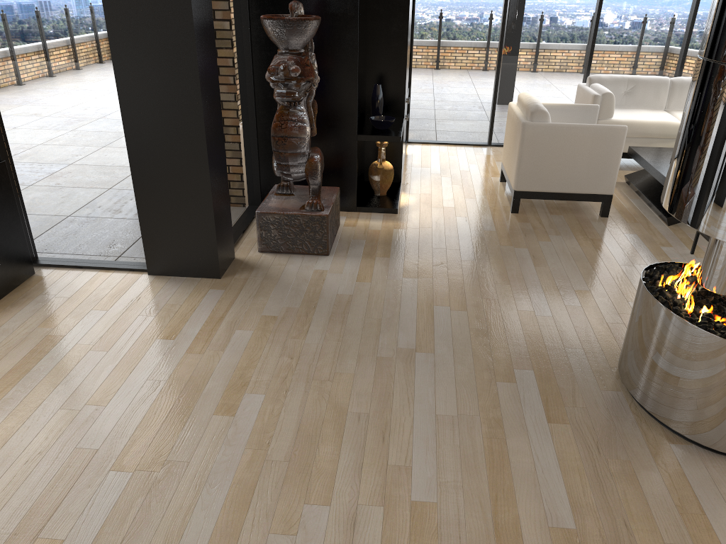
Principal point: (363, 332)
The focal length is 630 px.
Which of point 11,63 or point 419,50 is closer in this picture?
point 11,63

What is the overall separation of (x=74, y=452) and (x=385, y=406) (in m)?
1.35

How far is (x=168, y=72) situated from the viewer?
348 centimetres

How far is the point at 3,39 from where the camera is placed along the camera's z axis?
3564 mm

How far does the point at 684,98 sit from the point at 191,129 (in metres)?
5.53

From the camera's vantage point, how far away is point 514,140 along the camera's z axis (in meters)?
5.33

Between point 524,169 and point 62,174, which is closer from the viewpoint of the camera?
point 62,174

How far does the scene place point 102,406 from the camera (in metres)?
2.87

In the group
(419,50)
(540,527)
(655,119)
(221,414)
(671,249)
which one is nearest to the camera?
(540,527)

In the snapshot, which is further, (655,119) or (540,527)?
(655,119)

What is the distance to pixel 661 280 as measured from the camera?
113 inches

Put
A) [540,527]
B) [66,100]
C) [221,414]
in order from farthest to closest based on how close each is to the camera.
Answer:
[66,100], [221,414], [540,527]

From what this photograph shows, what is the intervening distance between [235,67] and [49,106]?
136 centimetres

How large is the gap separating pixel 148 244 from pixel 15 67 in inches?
48.2

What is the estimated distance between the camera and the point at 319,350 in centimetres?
332

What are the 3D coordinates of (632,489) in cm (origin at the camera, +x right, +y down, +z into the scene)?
(106, 62, 246)

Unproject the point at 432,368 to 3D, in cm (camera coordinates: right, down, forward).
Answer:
(35, 19, 319)

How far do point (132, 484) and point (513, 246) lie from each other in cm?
326

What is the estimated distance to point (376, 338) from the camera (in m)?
3.44

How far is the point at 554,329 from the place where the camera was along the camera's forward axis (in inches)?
141

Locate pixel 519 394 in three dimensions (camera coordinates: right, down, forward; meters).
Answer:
(0.75, 0.30, 3.01)

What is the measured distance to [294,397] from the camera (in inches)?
116

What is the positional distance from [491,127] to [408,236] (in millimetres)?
3216
